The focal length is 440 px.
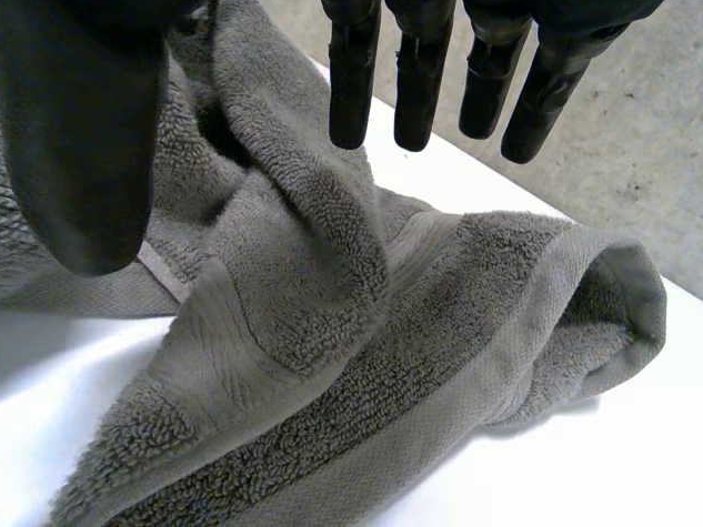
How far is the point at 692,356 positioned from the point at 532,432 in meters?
0.25

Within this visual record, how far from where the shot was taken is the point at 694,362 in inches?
16.52

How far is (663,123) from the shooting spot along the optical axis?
542 mm

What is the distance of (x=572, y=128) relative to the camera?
60.0 cm

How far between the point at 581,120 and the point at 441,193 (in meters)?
0.24

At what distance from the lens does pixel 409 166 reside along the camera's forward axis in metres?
0.56

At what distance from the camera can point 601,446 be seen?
298mm

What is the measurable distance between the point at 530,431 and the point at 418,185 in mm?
314

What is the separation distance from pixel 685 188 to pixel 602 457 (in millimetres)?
417

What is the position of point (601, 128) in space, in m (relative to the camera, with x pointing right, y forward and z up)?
(0.333, 0.581, 0.181)

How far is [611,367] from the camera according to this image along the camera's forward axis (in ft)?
0.99

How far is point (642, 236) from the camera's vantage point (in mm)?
579

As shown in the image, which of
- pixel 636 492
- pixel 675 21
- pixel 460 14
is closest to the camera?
pixel 636 492

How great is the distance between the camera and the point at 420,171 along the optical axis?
0.56 m

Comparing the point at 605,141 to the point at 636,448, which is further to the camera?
the point at 605,141

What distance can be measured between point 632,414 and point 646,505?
7.2 centimetres

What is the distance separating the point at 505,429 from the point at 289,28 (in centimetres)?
82.5

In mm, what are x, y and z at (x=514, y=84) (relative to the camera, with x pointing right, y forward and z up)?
(236, 631, 259)

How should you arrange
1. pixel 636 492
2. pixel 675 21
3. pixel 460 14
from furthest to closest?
1. pixel 460 14
2. pixel 675 21
3. pixel 636 492

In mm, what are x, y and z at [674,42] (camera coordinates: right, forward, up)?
(385, 519, 263)

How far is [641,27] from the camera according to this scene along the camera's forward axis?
53.4 centimetres

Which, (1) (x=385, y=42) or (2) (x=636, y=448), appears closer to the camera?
(2) (x=636, y=448)

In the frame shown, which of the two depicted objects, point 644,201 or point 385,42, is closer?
point 644,201
